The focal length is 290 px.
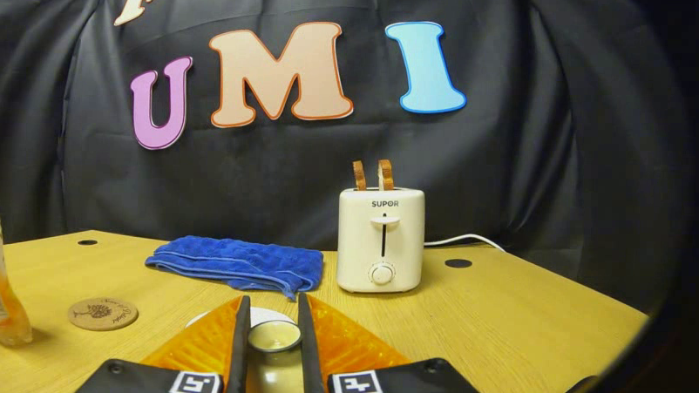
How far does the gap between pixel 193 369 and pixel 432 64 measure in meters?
0.889

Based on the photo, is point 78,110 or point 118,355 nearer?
point 118,355

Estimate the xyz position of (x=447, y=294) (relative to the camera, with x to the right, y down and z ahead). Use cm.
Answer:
(17.1, 18.2, 42.0)

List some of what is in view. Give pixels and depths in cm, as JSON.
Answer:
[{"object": "lid", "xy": [274, 337], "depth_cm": 11.5}, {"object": "coaster", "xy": [103, 313], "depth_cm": 22.2}]

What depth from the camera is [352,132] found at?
0.762 meters

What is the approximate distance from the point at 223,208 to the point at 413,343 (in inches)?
26.94

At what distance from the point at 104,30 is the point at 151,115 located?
0.604 m

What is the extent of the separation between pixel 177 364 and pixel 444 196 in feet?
2.485

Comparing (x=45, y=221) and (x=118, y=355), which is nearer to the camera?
(x=118, y=355)

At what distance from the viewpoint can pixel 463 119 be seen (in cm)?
73.3

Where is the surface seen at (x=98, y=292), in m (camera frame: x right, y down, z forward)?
(-0.371, 0.186, 0.279)

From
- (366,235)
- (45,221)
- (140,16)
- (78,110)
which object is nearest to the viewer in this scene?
(366,235)

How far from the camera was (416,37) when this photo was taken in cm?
72.3

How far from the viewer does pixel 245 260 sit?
0.479 metres

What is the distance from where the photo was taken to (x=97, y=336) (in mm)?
178

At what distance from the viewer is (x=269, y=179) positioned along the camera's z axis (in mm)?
764

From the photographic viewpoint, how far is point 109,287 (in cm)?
30.9

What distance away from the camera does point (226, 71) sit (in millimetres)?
703
